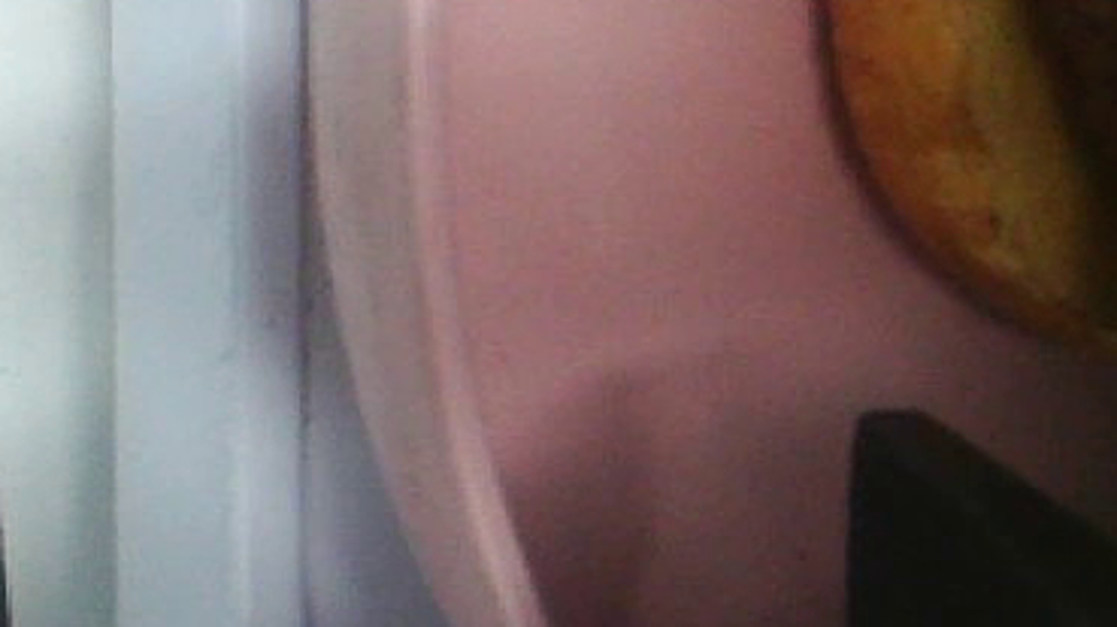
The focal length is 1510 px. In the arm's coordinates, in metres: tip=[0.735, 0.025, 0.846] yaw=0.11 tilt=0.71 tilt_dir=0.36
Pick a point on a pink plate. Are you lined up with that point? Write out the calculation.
Pink plate: at (628, 295)
Going straight down, the gripper lands at: (412, 534)
Gap right in the picture ≈ 0.047 m
Gap up in the picture ≈ 0.006 m
Picture right, in the arm's axes = (cos(yaw), sin(yaw)) = (cos(0.11), sin(0.11)) = (0.994, 0.110)
Picture up, in the arm's axes = (-sin(yaw), cos(yaw)) = (-0.110, 0.994)
Move = gap right × picture right + gap up × picture up = 0.047 × (0.994, 0.110) + 0.006 × (-0.110, 0.994) = (0.046, 0.011) m
Target = tip + move = (0.735, 0.025) + (0.046, 0.011) = (0.781, 0.036) m
Length of the move = √(0.046² + 0.011²) = 0.047 m
Lined up (within 0.02 m)? 0.047 ≥ 0.02, so no
